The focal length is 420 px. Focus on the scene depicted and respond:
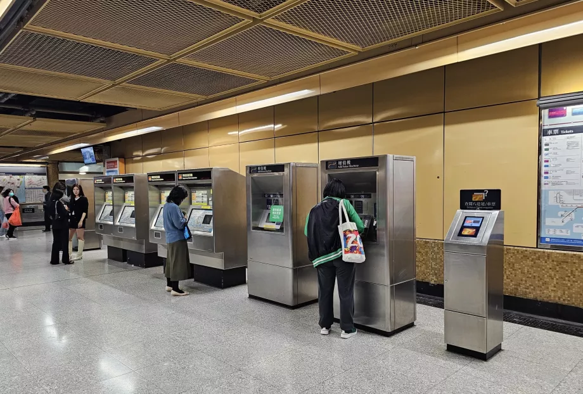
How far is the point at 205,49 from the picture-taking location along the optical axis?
178 inches

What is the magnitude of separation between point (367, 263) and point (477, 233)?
47.3 inches

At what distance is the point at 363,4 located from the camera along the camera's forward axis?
3.41 metres

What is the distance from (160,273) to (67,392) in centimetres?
455

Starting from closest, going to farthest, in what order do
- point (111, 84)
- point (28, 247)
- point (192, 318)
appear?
point (192, 318) < point (111, 84) < point (28, 247)

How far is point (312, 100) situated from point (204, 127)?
3.35 meters

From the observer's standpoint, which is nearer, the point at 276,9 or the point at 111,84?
the point at 276,9

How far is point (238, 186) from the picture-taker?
662 centimetres

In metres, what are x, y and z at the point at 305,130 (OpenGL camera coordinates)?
(0.23, 1.14, -7.13)

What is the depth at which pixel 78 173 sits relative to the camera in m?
18.4

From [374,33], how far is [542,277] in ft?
10.6

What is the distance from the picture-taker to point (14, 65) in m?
4.89

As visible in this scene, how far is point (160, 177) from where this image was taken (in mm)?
7391

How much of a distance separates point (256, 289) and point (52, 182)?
1523cm

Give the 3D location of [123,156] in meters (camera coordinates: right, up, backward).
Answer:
(-5.06, 1.23, -12.50)

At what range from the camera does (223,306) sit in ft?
17.9

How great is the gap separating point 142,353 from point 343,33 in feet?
12.0

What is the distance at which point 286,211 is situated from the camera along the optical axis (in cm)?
530

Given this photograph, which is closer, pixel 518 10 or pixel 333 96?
pixel 518 10

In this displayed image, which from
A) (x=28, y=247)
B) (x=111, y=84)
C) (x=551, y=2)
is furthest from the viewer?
(x=28, y=247)

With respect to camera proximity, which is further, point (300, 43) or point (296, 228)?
point (296, 228)

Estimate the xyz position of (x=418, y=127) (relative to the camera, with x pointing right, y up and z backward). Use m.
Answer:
(1.72, 0.95, -5.61)

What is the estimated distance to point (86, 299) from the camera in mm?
5844
